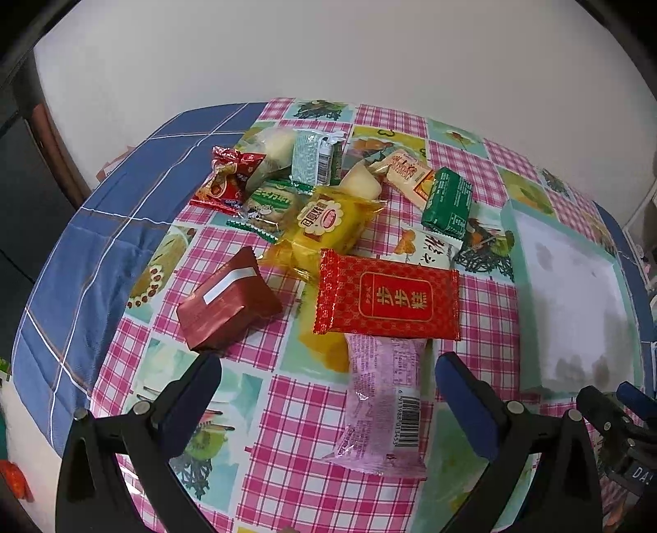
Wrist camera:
camera range to the point at column 167, row 392: 7 cm
the point at column 425, row 438 depth from viewpoint: 15 cm
excess range of the point at column 175, row 299 relative to the point at column 194, row 407: 13 cm
the point at column 469, row 308 to the point at column 167, row 392 dist: 23 cm
range to the point at column 313, row 244: 19 cm
lens-to-point at column 184, row 261 distance: 22 cm
the point at column 469, row 308 depth (from camera): 21 cm
the point at column 184, row 261–the point at column 175, row 299 distance: 4 cm
